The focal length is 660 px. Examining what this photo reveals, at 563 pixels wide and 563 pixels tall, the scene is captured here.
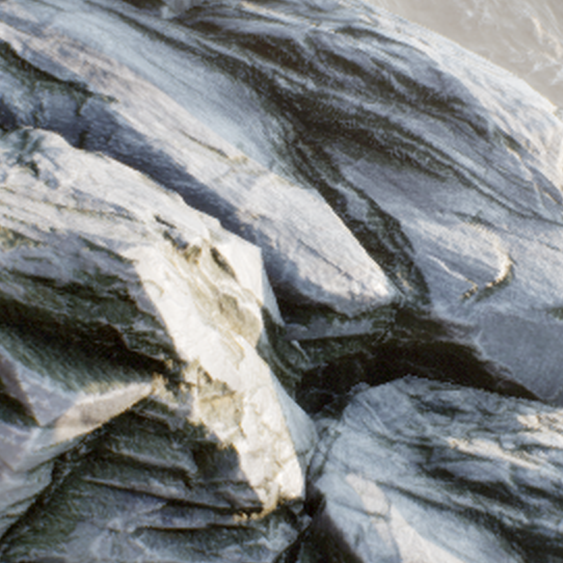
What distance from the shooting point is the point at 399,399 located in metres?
11.2

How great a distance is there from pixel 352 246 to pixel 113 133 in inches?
162

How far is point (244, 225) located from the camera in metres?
10.1

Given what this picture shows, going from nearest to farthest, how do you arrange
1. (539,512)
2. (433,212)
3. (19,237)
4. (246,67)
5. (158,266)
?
(19,237) → (158,266) → (539,512) → (433,212) → (246,67)

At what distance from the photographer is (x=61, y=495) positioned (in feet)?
24.8

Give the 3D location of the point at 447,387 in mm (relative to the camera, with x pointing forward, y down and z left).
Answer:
(11712, 1860, -2999)

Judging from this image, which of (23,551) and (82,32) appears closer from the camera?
(23,551)

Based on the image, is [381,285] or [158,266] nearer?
[158,266]

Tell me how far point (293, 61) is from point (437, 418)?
889cm

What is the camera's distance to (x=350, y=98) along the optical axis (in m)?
14.6

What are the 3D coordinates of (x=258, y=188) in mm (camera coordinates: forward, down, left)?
(11365, -1612, 314)

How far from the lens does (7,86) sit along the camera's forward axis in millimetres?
10730

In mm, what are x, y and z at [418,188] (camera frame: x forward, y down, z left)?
(13590, -1993, -2907)

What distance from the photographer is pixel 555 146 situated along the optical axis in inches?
632

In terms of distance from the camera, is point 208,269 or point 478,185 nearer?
point 208,269

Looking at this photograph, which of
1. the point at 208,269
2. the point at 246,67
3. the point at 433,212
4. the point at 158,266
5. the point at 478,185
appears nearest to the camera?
the point at 158,266

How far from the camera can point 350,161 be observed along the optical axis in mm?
13858

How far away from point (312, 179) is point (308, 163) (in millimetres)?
569

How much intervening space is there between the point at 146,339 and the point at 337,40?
10744 millimetres

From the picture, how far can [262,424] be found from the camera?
28.6 ft

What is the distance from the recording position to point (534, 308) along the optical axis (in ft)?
37.3

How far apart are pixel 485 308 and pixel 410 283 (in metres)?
1.35

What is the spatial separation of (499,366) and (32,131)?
26.6 ft
